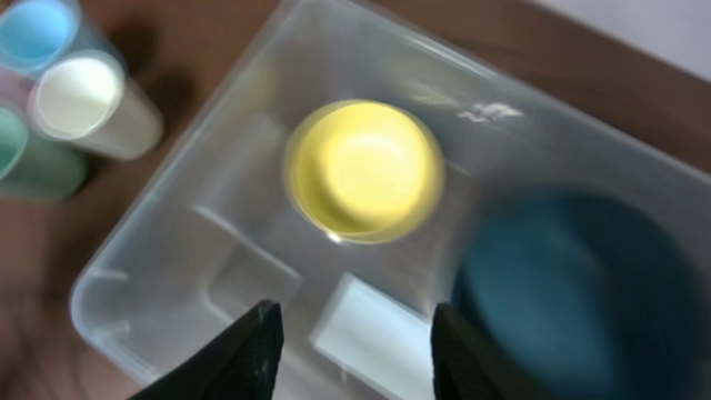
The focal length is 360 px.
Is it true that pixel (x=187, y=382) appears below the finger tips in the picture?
Yes
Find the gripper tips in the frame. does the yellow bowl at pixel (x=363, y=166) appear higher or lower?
Higher
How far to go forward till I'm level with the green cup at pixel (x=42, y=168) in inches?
About 9.6 inches
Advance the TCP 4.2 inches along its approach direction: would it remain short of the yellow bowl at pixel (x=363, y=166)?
Yes
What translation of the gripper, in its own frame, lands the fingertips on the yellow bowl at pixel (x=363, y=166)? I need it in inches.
Right by 0.4 inches, then down by 1.6 inches, then forward by 9.6 inches
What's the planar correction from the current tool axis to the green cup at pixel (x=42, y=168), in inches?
Left by 11.5 inches, then down by 1.7 inches
